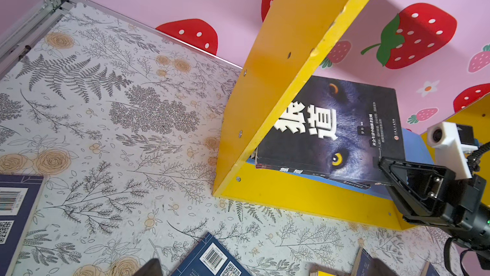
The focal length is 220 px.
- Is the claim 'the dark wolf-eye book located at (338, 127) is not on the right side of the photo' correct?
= no
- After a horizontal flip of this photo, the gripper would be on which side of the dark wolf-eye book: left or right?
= right
